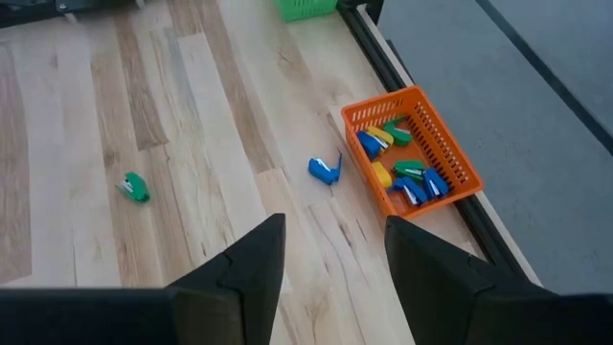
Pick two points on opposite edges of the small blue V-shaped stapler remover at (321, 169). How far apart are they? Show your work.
Actual span ≈ 4.0 cm
Opposite edges: (308, 169), (340, 169)
Span in the image = 340 − 308 = 32 px
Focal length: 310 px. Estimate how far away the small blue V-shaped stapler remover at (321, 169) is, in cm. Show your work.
Distance = focal length × actual span / span in the image = 310 × 4.0 / 32 = 38.8 cm
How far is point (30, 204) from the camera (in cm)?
37.1
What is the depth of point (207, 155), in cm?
40.9
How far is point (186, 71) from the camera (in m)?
0.464
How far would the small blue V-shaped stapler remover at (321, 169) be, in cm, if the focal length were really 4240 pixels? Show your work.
Distance = focal length × actual span / span in the image = 4240 × 4.0 / 32 = 530.0 cm
